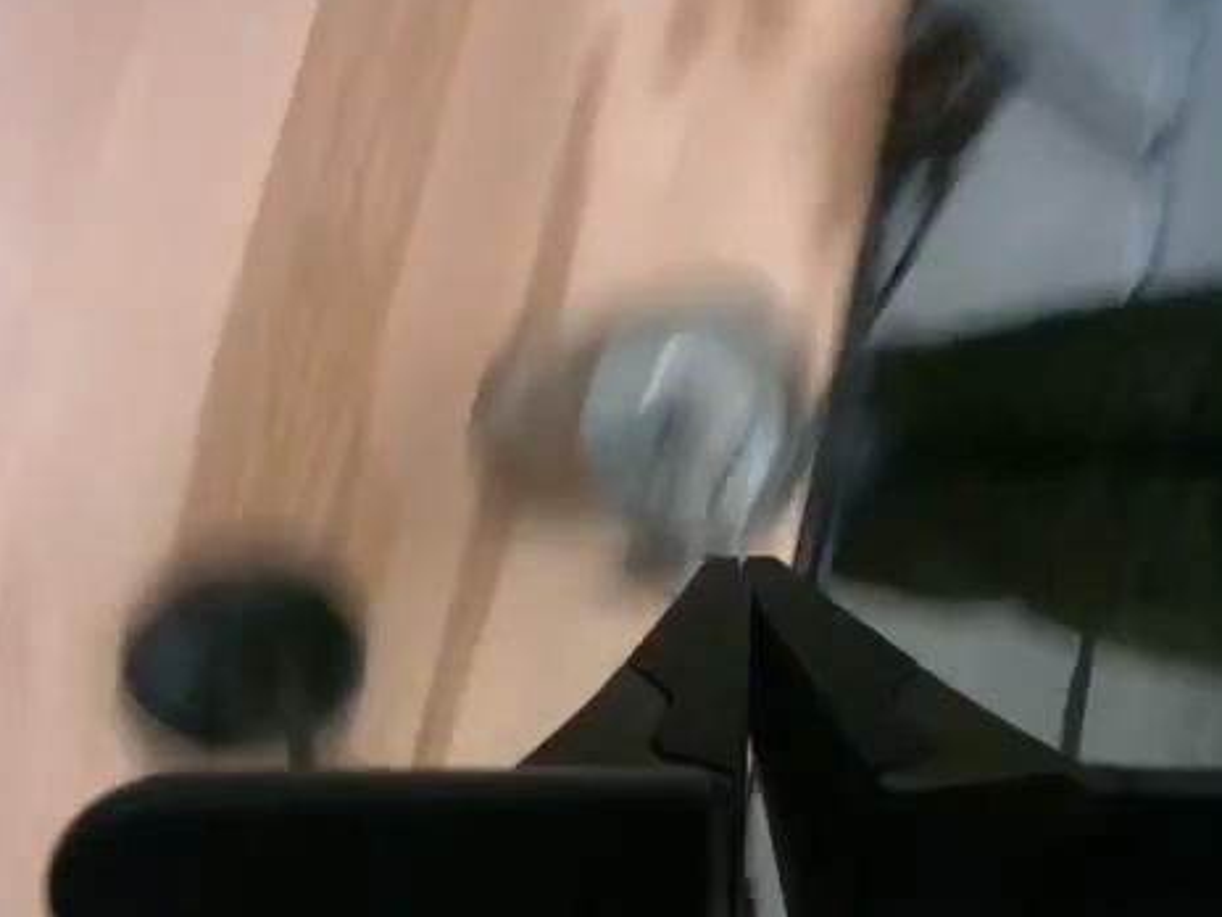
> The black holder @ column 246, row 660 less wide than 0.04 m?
no
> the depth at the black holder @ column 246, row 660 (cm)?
approx. 26 cm
